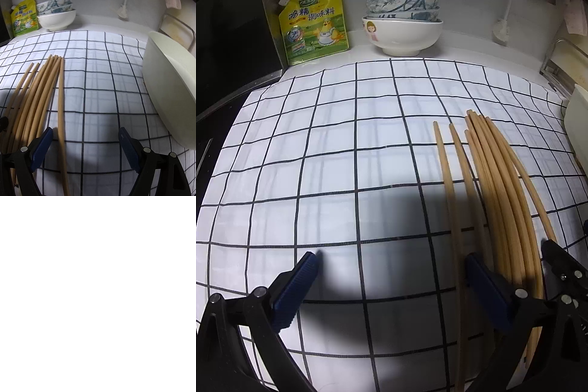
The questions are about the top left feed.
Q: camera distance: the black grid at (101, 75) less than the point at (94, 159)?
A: no
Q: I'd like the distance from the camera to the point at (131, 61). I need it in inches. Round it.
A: approx. 8 inches
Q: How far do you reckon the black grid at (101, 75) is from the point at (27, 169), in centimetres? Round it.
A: approx. 17 centimetres
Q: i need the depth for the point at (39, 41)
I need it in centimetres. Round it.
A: approx. 21 centimetres
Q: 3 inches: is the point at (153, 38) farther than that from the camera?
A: yes
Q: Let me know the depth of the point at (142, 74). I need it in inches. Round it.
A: approx. 8 inches
